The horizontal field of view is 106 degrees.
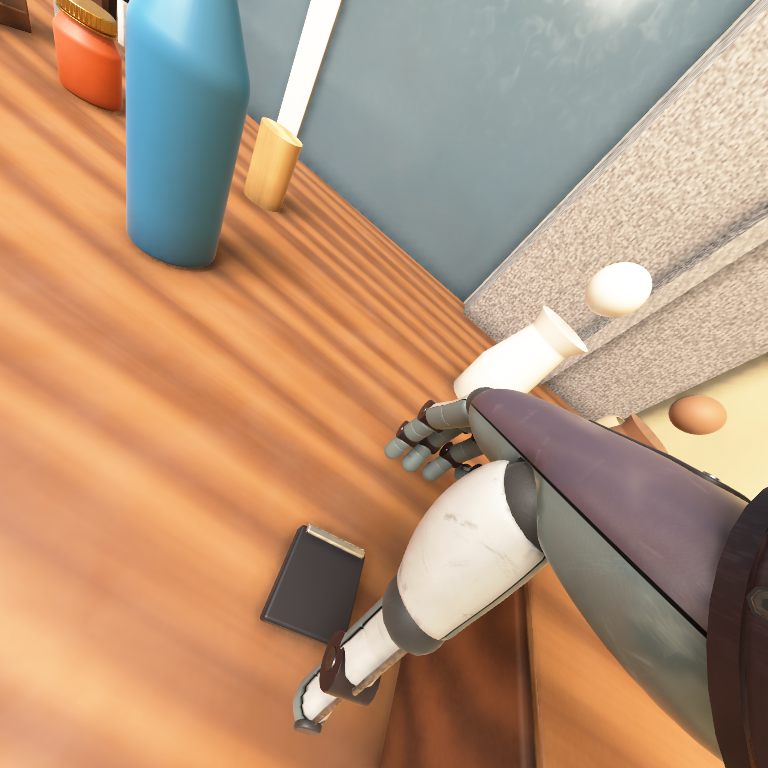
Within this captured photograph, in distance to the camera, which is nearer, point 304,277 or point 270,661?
point 270,661

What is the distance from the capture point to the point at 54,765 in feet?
0.337

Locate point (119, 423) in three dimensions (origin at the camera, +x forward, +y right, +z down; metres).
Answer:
(0.171, -0.157, 0.023)

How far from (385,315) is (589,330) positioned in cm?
41.9

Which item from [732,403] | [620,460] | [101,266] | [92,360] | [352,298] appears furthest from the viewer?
[732,403]

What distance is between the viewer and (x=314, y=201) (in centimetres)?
52.8

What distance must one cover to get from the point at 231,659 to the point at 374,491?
0.129 metres

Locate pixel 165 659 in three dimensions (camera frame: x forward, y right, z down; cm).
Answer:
(13.0, -9.9, 12.4)

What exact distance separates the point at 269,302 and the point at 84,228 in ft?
0.480

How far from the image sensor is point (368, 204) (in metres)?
0.651

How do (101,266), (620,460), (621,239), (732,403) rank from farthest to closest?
(732,403)
(621,239)
(101,266)
(620,460)

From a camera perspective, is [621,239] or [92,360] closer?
[92,360]

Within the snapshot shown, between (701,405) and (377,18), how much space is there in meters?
0.759

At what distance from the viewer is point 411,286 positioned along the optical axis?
55.1 cm

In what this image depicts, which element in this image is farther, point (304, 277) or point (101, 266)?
point (304, 277)

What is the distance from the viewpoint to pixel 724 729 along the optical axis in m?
0.036

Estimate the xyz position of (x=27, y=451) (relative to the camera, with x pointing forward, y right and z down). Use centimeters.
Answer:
(14.4, -17.8, 3.4)

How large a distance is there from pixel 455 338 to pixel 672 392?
1.534ft

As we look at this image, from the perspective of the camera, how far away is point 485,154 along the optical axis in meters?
0.542

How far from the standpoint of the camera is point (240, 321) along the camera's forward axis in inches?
10.54

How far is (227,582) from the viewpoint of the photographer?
0.157 metres

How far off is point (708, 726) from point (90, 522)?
0.216 meters

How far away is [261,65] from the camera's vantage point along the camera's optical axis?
57.3cm
